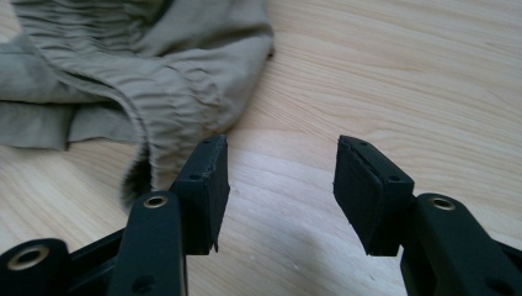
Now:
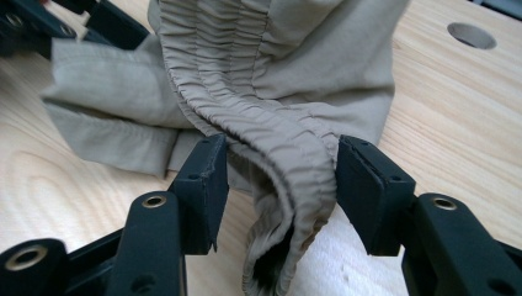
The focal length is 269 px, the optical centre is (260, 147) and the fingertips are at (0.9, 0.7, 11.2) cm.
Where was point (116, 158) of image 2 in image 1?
[9, 138]
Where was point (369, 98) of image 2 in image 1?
[246, 39]
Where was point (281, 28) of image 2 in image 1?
out of view
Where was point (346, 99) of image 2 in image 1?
[224, 43]
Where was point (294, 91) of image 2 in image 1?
[170, 44]
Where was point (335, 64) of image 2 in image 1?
[198, 9]
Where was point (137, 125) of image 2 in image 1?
[24, 105]
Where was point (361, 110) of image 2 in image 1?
[238, 49]
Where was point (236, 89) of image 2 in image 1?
[114, 53]
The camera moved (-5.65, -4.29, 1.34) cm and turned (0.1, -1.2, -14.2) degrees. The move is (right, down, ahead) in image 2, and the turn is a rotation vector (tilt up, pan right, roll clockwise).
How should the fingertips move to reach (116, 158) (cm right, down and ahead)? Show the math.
Same point in image 1: (9, 138)
Lens distortion: small
Without the rotation = (9, 138) rotated by (-0.1, 1.2, 14.2) degrees = (29, 79)
Parallax in x = 29 − 116 = -87 px
Pixels from centre = 29 − 260 = -231 px
Depth = (focal length × move right − pixels from centre × move ahead) / parallax = (269 × (-5.65) − (-231) × 1.34) / (-87) = (-1519.85 − (-309.54)) / (-87) = -1210.31 / (-87) = 13.9 cm
Right of the camera = (x − centre x) × depth / focal length = (116 − 260) × 13.9 / 269 = -7.4 cm
Down from the camera = (y − centre y) × depth / focal length = (158 − 147) × 13.9 / 269 = 0.6 cm
From the fingertips = (right, down, depth) − fingertips = (-7.4, 0.6, 13.9) − (0.9, 0.7, 11.2) = (-8.3, -0.1, 2.7) cm
Between the fingers? no
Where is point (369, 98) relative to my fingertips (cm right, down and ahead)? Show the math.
Same point in image 1: (246, 39)
Lens distortion: small
Without the rotation = (246, 39) rotated by (-0.1, 1.2, 14.2) degrees = (278, 40)
Parallax in x = 278 − 369 = -91 px
Pixels from centre = 278 − 260 = 18 px
Depth = (focal length × move right − pixels from centre × move ahead) / parallax = (269 × (-5.65) − 18 × 1.34) / (-91) = (-1519.85 − 24.12) / (-91) = -1543.97 / (-91) = 17.0 cm
Right of the camera = (x − centre x) × depth / focal length = (369 − 260) × 17.0 / 269 = 6.9 cm
Down from the camera = (y − centre y) × depth / focal length = (98 − 147) × 17.0 / 269 = -3.1 cm
From the fingertips = (right, down, depth) − fingertips = (6.9, -3.1, 17.0) − (0.9, 0.7, 11.2) = (6.0, -3.8, 5.8) cm
Between the fingers? no
